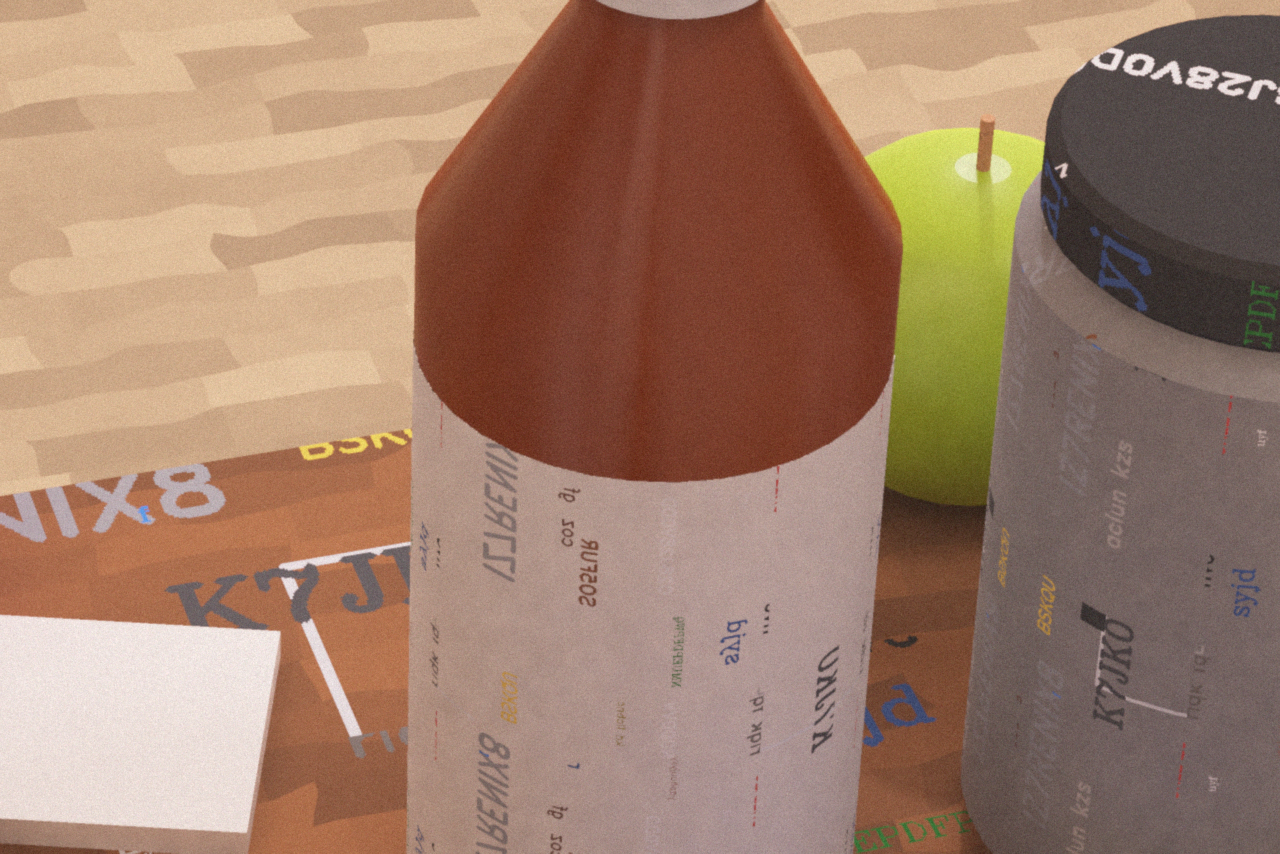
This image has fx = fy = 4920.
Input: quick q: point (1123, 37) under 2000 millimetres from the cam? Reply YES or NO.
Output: NO
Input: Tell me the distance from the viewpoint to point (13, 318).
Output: ~2322 millimetres
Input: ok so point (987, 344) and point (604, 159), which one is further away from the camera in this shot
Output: Point (987, 344)
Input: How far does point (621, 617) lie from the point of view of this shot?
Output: ~696 millimetres
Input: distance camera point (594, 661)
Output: ~701 millimetres
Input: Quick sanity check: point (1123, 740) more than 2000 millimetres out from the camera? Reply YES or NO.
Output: NO
